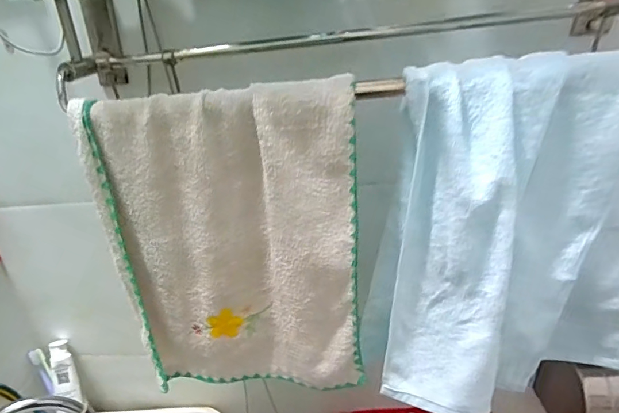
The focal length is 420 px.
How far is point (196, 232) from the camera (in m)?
0.445
